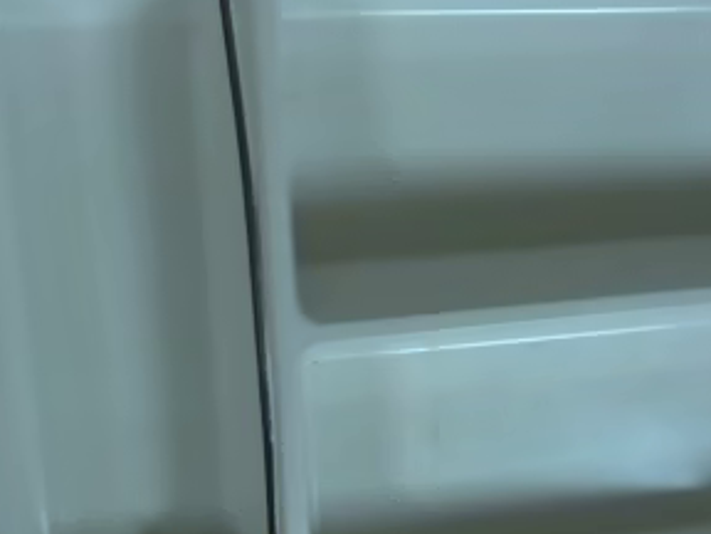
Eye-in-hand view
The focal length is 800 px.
### Please tell me the depth of the point at (391,107) as seen from the camera. A rough figure will do.
Depth: 25 cm.

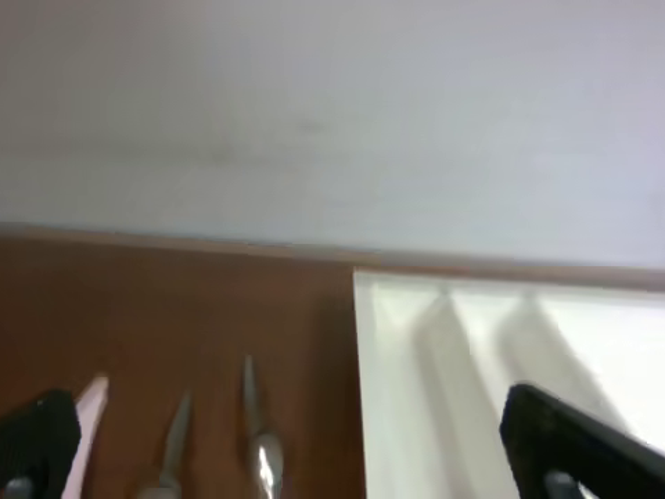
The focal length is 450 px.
### Please tell me the depth of the point at (42,175) as seen from the camera. A rough figure will do.
Depth: 62 cm.

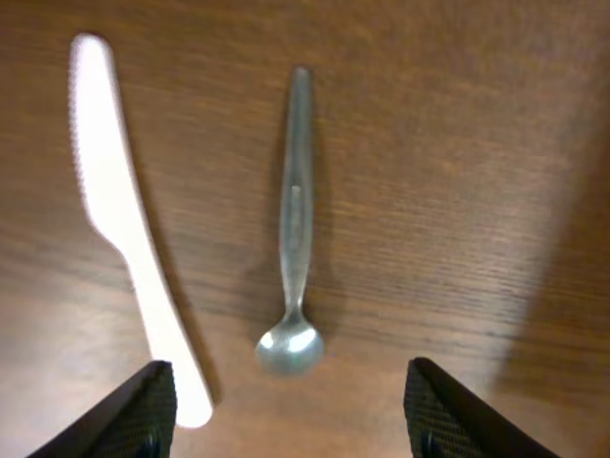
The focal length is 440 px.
### Please tell me the depth of the point at (240,318) as seen from the camera. A rough figure will do.
Depth: 19 cm.

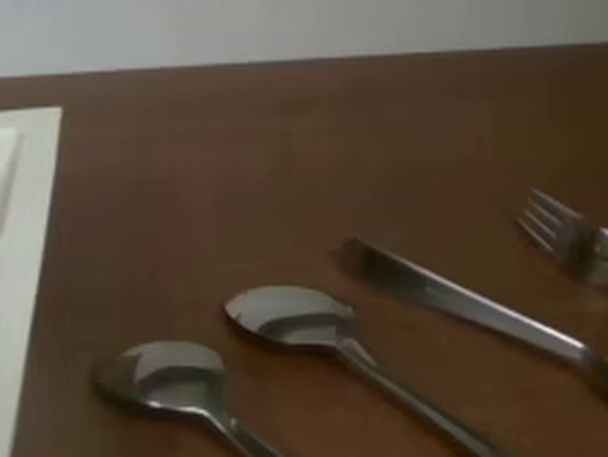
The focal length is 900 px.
### Please tell me the depth of the point at (103,103) as seen from the camera. A rough figure will do.
Depth: 56 cm.

